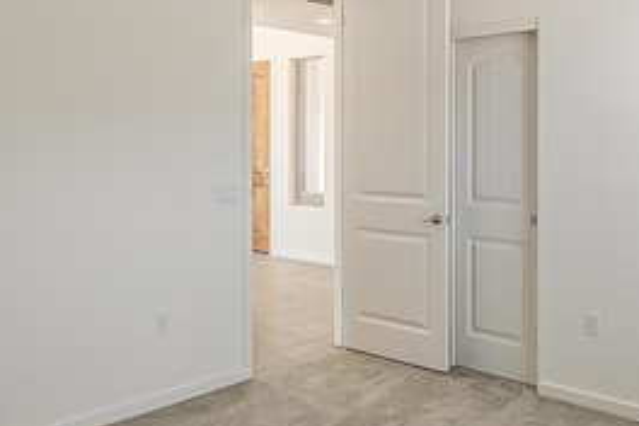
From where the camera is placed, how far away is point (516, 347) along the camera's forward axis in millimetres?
4010

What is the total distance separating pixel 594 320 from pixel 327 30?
488 centimetres

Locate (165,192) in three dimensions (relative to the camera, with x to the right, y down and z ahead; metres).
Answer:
(-0.77, -0.12, 3.67)

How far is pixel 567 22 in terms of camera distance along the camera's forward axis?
11.5ft

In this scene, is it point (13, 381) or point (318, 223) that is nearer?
point (13, 381)

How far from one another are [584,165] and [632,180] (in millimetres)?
256

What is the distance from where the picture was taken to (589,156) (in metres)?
3.48

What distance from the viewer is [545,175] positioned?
3.66 meters

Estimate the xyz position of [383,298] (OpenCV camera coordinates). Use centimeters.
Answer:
(41, 51, 444)

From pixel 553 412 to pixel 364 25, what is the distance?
246 centimetres

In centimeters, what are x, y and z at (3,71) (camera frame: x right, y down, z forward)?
(-133, -61, 307)

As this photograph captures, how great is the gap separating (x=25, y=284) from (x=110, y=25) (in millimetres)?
1230

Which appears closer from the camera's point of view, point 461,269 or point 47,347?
point 47,347

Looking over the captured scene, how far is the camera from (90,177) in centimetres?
339

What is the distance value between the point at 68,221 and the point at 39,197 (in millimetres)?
175

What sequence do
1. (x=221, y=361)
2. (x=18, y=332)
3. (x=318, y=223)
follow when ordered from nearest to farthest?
(x=18, y=332) → (x=221, y=361) → (x=318, y=223)

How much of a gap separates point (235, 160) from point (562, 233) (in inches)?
70.2

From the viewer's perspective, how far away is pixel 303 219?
8416 millimetres

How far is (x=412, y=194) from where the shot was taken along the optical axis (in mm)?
4211

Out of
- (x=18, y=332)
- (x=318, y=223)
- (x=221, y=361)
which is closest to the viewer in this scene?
(x=18, y=332)

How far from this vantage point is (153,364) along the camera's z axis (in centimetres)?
369

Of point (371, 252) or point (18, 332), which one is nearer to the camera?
point (18, 332)

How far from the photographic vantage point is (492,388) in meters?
3.90
